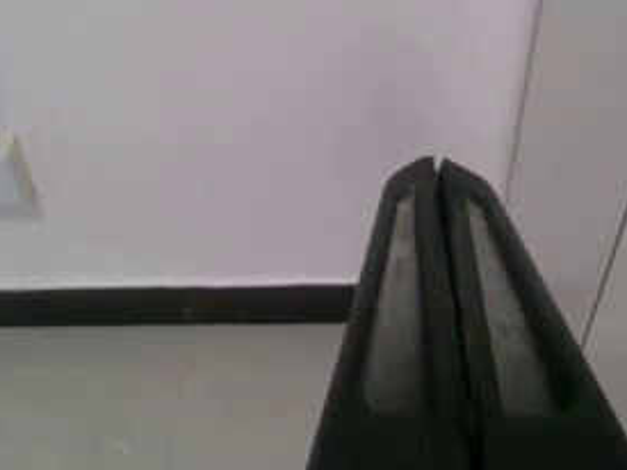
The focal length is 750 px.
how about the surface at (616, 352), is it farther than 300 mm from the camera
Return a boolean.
True

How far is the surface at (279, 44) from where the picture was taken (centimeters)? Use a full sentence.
The surface at (279, 44) appears at a camera distance of 54.5 cm.

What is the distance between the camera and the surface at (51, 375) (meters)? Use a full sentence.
The camera sees the surface at (51, 375) at a depth of 0.719 m.

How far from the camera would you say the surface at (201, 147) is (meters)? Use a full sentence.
The surface at (201, 147) lies at roughly 0.609 m from the camera.

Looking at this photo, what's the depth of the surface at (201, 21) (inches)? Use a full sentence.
From where the picture was taken, the surface at (201, 21) is about 21.0 in away.

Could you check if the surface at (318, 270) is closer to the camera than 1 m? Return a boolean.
True

